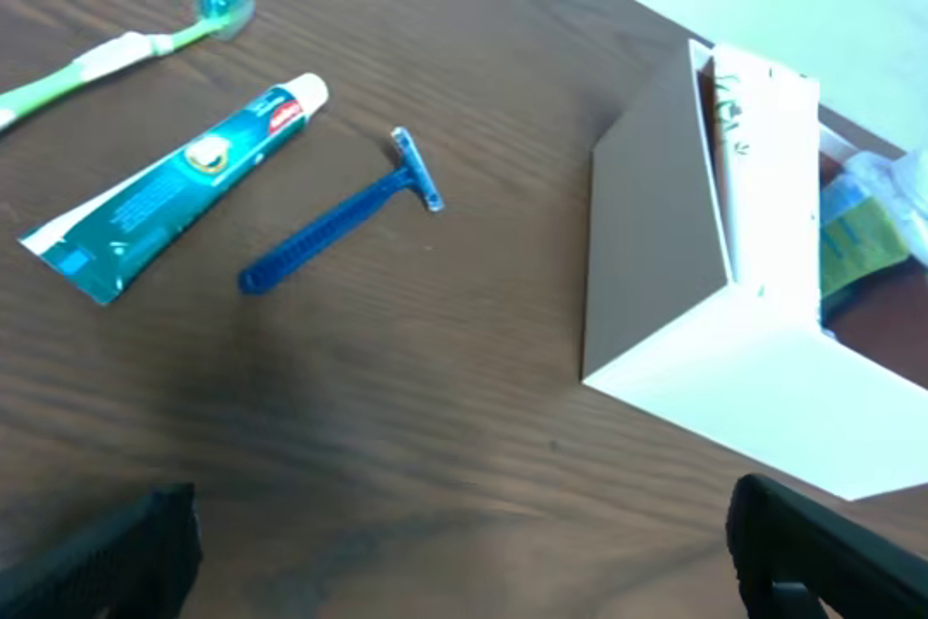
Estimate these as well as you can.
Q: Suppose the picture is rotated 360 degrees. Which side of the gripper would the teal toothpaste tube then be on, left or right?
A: left
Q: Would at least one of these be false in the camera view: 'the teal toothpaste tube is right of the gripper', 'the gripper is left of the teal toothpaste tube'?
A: yes
